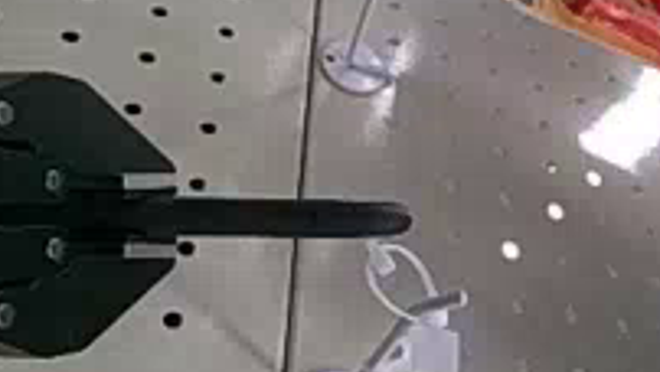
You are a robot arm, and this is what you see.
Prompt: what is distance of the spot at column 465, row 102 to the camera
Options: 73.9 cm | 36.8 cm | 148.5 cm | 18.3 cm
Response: 36.8 cm

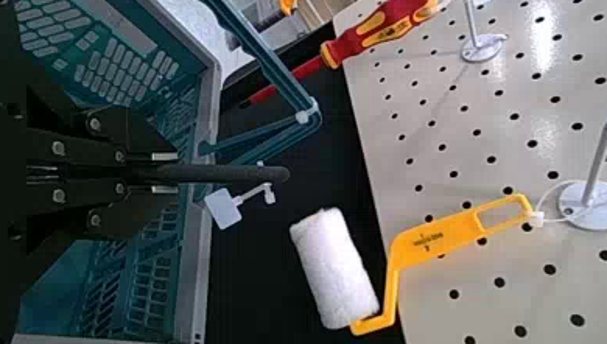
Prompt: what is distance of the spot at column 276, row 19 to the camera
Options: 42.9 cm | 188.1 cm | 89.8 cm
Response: 42.9 cm

